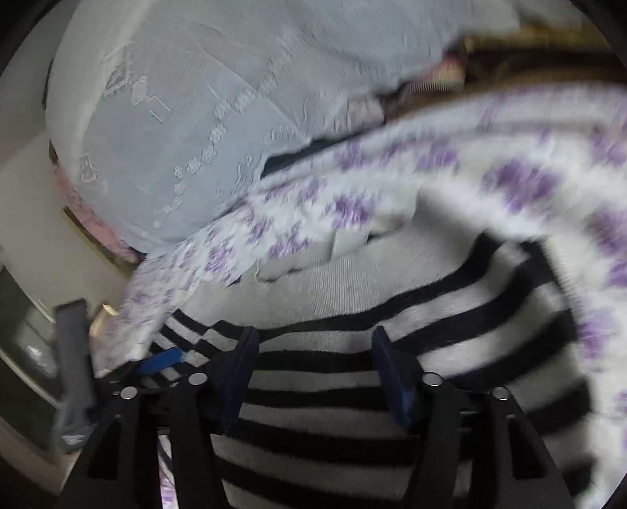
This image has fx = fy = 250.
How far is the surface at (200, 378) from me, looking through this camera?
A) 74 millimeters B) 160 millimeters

A)

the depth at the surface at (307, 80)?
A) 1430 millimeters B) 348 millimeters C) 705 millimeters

B)

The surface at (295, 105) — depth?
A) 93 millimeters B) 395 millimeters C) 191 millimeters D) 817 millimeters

B)

